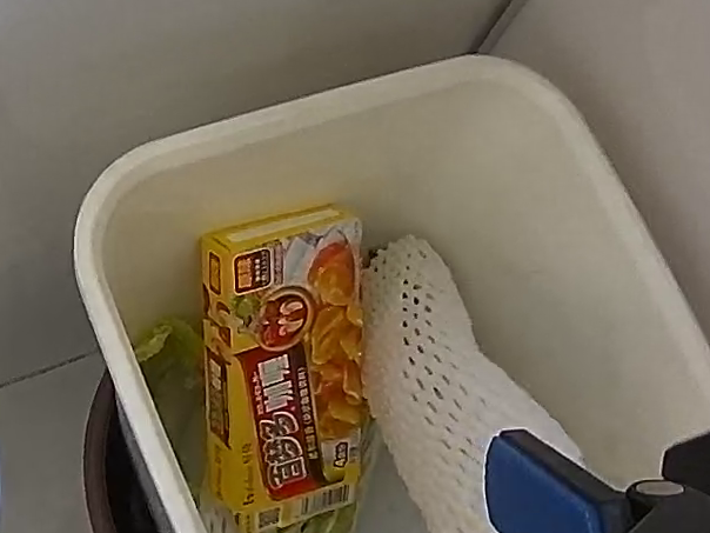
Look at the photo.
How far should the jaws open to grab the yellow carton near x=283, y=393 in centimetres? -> 6.7
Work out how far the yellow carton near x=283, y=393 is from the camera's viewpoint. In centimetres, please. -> 36.8
